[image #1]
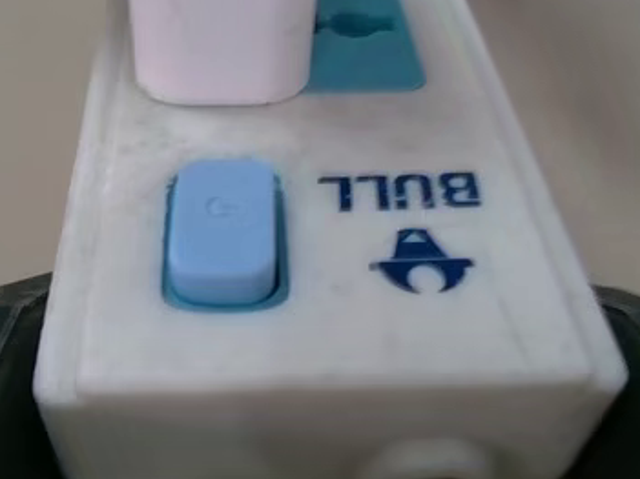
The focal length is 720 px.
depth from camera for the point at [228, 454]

72 millimeters.

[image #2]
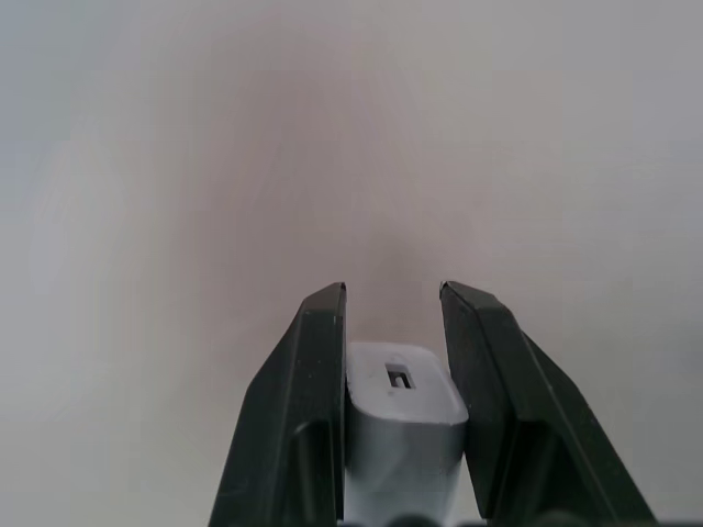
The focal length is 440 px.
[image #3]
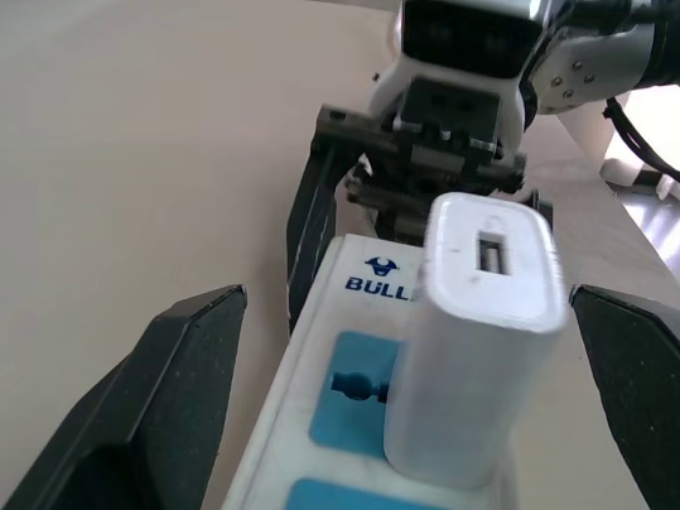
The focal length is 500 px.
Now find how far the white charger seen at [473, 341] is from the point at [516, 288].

13 millimeters.

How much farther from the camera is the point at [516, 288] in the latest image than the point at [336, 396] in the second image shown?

26 millimeters.

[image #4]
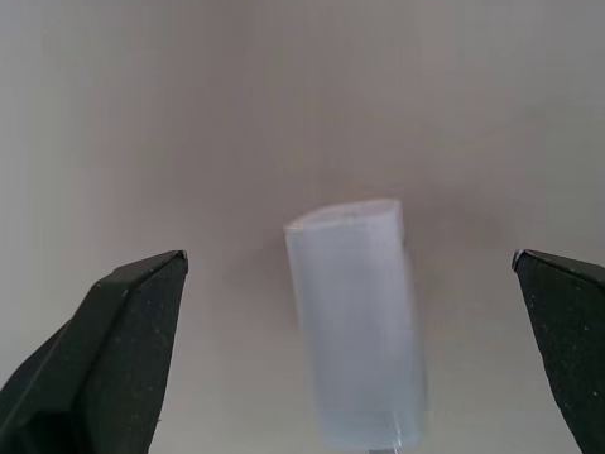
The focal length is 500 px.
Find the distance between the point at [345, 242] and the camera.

94 millimeters.

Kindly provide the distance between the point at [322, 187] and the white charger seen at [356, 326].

34 millimeters.

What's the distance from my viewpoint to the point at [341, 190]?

113 millimeters.

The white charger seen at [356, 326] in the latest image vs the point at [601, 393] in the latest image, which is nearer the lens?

The point at [601, 393] in the latest image.

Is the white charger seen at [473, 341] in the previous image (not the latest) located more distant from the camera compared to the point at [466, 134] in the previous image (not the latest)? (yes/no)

No.

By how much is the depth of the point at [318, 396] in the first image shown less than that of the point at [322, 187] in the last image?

47 millimeters.

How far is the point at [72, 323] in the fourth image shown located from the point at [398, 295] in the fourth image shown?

57 millimeters.

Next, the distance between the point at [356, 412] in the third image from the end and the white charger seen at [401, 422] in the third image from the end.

8 millimeters.

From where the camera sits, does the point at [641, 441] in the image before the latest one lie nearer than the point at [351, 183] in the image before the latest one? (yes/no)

Yes.

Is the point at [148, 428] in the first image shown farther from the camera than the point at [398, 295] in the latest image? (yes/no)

No.

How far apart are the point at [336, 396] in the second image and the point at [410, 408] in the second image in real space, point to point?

16 millimeters.

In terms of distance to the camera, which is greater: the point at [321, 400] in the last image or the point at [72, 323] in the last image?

The point at [321, 400] in the last image.

